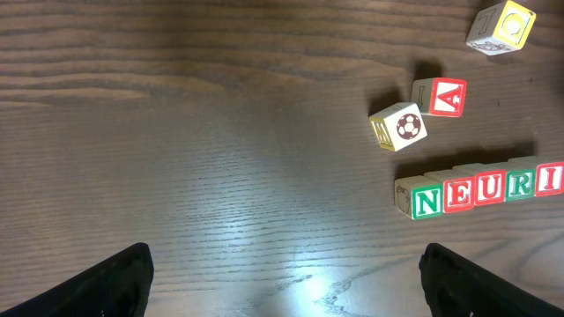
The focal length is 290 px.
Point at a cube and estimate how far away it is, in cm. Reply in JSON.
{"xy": [502, 25], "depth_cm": 22.7}
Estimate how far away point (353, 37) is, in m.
0.244
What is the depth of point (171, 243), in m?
0.255
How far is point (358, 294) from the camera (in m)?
0.287
